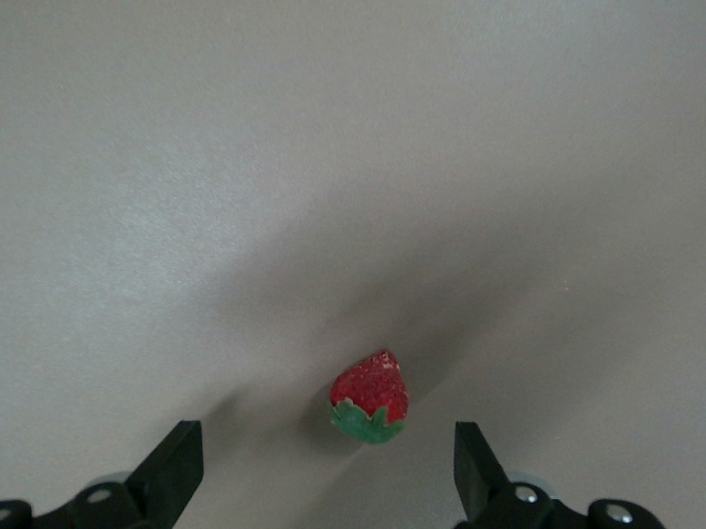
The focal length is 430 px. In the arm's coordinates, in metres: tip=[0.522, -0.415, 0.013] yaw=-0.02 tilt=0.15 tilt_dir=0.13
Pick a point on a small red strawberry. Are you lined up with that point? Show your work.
Small red strawberry: at (370, 397)
Where the gripper would land: (327, 420)
Gap right in the image: about 0.017 m
Gap up in the image: about 0.012 m
Image right, in the arm's axes = (cos(yaw), sin(yaw)) = (cos(-0.02), sin(-0.02)) = (1.000, -0.020)
Image up, in the arm's axes = (-sin(yaw), cos(yaw)) = (0.020, 1.000)
Move = gap right * image right + gap up * image up = 0.017 * (1.000, -0.020) + 0.012 * (0.020, 1.000) = (0.017, 0.012) m
New position = tip + move = (0.522, -0.415) + (0.017, 0.012) = (0.539, -0.403) m
Distance to move = sqrt(0.017^2 + 0.012^2) = 0.021 m
Lined up (within 0.02 m)? 0.021 >= 0.02, so no
